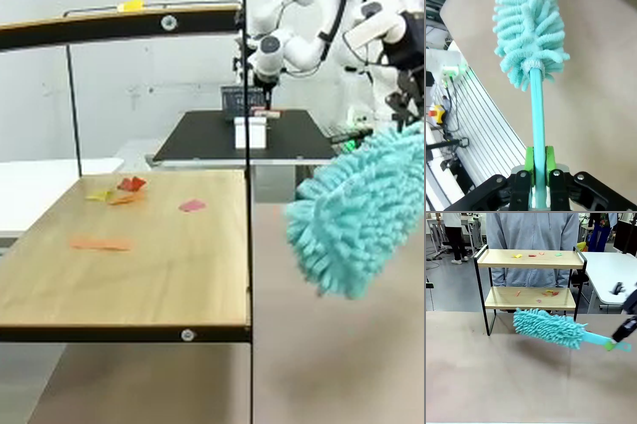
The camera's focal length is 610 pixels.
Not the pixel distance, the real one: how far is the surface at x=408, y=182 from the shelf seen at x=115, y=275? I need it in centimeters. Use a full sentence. The surface at x=408, y=182 and the shelf seen at x=115, y=275 are 30.9cm apart.
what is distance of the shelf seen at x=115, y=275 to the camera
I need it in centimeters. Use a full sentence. The distance from the camera to the shelf seen at x=115, y=275 is 42.9cm.
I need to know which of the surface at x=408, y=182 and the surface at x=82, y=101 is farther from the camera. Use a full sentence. Out of the surface at x=408, y=182 and the surface at x=82, y=101, the one further from the camera is the surface at x=82, y=101.
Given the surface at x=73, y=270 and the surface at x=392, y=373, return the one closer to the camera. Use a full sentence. In the comparison between the surface at x=73, y=270 and the surface at x=392, y=373, the closer to the camera is the surface at x=73, y=270.
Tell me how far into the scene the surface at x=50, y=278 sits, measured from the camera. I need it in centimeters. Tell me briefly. The camera is separated from the surface at x=50, y=278 by 42.7cm.
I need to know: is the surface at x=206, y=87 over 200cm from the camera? yes
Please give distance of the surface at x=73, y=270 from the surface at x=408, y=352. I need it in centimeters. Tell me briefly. The surface at x=73, y=270 and the surface at x=408, y=352 are 37.1cm apart.
